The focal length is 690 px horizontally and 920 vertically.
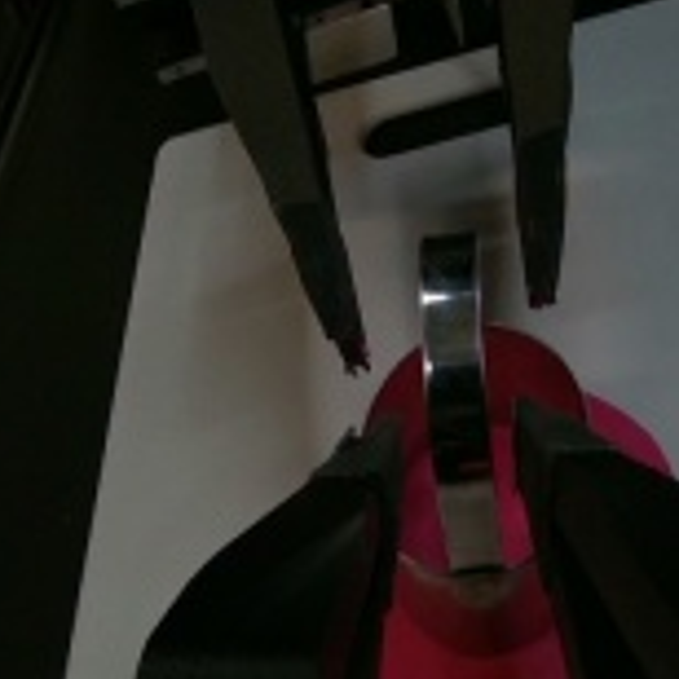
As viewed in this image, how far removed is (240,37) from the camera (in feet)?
0.57

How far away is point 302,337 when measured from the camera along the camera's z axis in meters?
0.26

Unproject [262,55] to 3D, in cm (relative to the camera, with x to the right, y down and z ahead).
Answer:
(-1.8, -5.3, 17.5)

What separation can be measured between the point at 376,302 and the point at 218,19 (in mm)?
108

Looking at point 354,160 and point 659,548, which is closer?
point 659,548

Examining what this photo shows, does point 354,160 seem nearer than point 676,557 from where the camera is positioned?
No

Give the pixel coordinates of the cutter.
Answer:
(460, 416)

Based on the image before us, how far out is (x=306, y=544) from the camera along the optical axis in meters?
0.09

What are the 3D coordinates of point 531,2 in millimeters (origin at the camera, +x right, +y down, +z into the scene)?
(46, -61, 163)

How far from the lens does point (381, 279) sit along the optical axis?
26.7 cm

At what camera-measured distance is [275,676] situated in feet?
0.24

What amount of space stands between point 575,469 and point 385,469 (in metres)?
0.03

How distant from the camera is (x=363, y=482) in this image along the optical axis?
0.11 metres

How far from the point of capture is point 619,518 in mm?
90

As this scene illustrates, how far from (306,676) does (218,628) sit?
1.2 cm

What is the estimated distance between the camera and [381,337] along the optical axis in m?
0.25
